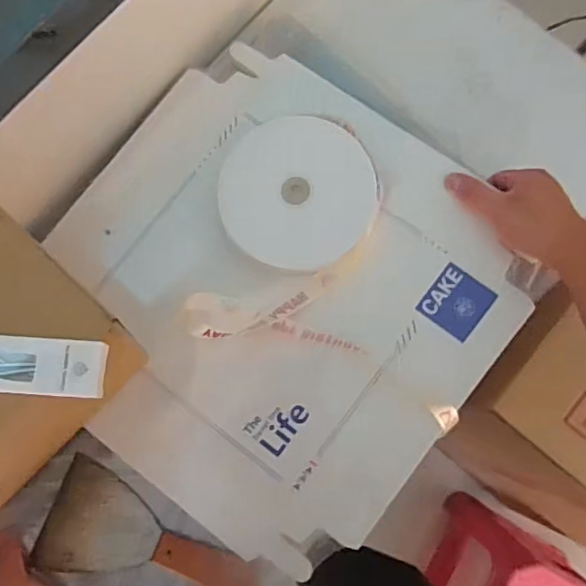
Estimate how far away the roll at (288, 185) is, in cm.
49.6
